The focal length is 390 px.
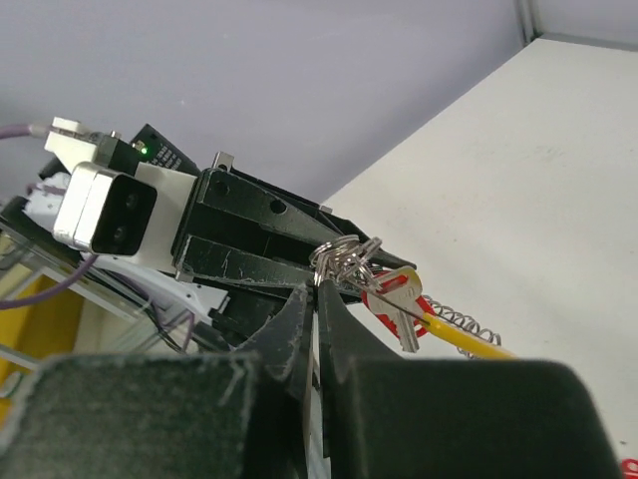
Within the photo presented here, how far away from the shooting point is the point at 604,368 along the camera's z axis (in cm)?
38.6

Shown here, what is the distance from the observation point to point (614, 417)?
36.0 centimetres

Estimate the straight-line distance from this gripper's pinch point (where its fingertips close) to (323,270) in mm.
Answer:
31

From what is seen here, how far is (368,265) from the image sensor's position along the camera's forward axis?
0.202 metres

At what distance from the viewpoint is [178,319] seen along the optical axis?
0.848 metres

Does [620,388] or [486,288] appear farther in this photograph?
[486,288]

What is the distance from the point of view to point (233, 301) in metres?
0.528

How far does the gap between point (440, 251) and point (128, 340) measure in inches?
28.32

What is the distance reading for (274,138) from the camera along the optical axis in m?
0.770

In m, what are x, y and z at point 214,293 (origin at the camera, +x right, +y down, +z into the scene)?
(-0.143, 0.070, 0.523)

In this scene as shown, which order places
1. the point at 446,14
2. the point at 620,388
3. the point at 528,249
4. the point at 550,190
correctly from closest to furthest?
the point at 620,388 < the point at 528,249 < the point at 550,190 < the point at 446,14

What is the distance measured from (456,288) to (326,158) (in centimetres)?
42.8

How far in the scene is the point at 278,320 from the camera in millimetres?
102

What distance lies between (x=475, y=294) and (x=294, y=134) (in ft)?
1.541

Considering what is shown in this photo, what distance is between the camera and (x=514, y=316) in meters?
0.464

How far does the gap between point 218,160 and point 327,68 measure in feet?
1.906

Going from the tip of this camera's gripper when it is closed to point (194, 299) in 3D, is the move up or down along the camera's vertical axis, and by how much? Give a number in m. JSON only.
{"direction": "down", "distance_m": 0.059}

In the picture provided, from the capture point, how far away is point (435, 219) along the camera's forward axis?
62.7 cm

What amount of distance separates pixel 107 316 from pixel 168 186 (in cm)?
290.1

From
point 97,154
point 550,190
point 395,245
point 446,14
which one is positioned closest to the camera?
point 97,154

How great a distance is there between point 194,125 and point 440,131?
46.8 cm

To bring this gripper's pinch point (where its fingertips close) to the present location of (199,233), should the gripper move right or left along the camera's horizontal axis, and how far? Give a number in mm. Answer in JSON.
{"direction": "left", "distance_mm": 67}

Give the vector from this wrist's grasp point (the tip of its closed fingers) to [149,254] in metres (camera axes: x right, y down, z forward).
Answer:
(-0.096, -0.010, 0.071)

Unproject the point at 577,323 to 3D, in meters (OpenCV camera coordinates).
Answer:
(0.284, 0.090, 0.424)

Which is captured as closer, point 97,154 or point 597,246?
point 97,154

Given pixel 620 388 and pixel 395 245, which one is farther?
pixel 395 245

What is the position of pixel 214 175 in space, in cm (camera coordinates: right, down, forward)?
(-5.8, -3.7, 21.2)
